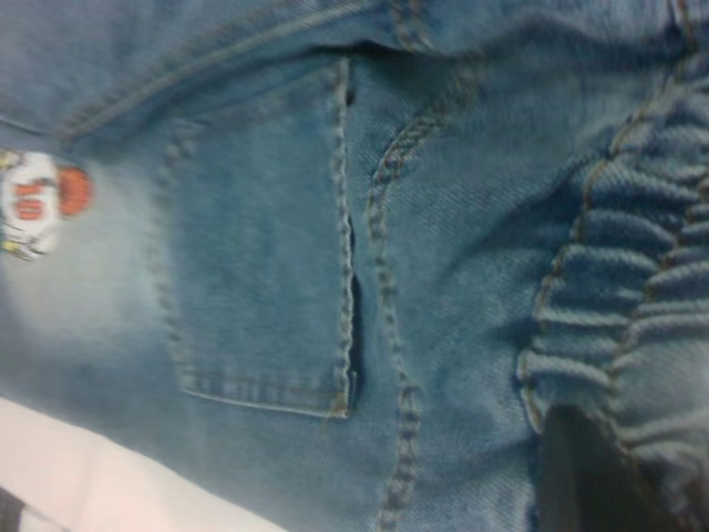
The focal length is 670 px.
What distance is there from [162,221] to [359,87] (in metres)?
0.095

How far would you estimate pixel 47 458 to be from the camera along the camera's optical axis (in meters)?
0.375

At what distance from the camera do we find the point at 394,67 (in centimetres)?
19.2

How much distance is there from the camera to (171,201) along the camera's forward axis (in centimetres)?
24.5

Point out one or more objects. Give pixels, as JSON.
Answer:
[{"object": "gathered band", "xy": [632, 333]}]

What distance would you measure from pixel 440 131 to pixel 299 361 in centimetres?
9.1

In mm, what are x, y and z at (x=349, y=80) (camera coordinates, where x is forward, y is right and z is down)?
(200, 0, -57)

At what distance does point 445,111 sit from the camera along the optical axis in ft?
0.610

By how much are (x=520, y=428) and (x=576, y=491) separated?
0.084 metres

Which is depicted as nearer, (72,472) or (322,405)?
(322,405)

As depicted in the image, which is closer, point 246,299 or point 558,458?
point 558,458

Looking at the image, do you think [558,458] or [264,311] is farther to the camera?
[264,311]

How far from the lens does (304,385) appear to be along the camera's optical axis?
228mm

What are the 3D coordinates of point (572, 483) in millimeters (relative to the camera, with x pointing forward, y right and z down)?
(96, 31, 30)

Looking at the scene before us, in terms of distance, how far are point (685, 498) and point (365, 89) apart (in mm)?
138

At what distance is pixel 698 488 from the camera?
9.9 cm

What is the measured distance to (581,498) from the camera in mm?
91

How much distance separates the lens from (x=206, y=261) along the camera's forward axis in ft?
0.792
